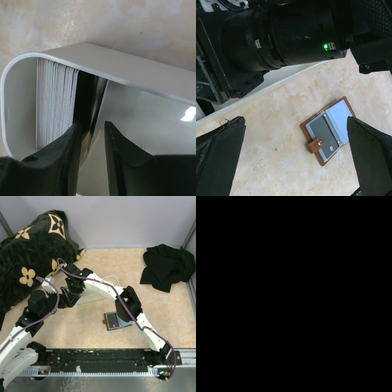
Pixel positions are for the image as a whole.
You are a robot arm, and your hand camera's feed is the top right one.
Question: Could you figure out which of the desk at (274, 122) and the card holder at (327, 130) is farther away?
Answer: the card holder

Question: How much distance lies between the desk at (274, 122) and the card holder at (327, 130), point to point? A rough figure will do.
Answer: 13 centimeters

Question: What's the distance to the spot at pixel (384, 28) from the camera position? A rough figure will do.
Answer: 9 centimeters

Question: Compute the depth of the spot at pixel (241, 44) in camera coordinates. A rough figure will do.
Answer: 15 centimeters

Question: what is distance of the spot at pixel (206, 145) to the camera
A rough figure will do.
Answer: 9 centimeters

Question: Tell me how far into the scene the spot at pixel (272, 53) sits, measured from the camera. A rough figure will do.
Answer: 14 centimeters

